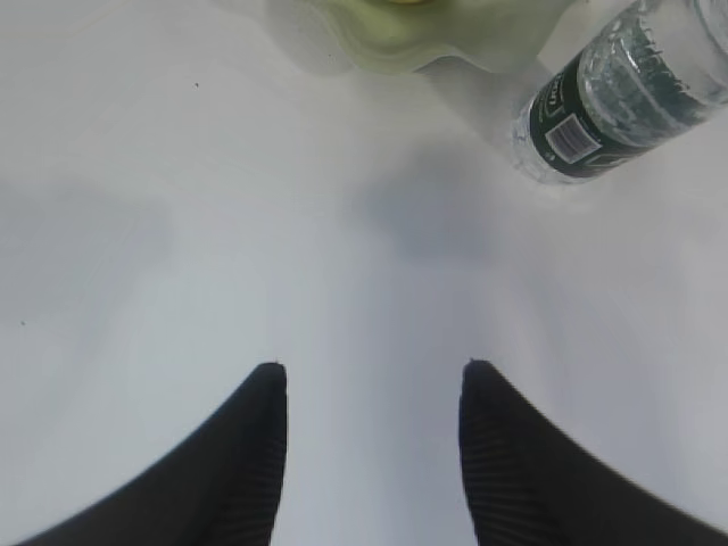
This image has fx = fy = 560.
Query: Please tell me the depth of the point at <40, 49> as seen from the camera.
A: 49.3 cm
B: 31.6 cm
Result: B
Query: Please tell me the depth of the point at <478, 410> as seen from the camera.
A: 6.6 cm
B: 10.3 cm
Result: B
Query: Please tell me the depth of the point at <469, 237> as seen from the camera.
A: 33.1 cm
B: 18.4 cm
Result: A
Query: Please tell me the depth of the point at <628, 140> as seen from the camera.
A: 25.8 cm
B: 52.4 cm
Result: A
Query: Please tell me the depth of the point at <58, 171> as seen from the camera.
A: 30.7 cm
B: 57.6 cm
C: 108.0 cm
Result: A
Query: Please tell me the depth of the point at <451, 506> as seen from the camera.
A: 30.8 cm
B: 56.8 cm
C: 16.7 cm
Result: A
Query: Tell me the distance from the viewpoint to the point at <60, 47>.
A: 52.2 cm
B: 31.7 cm
Result: B
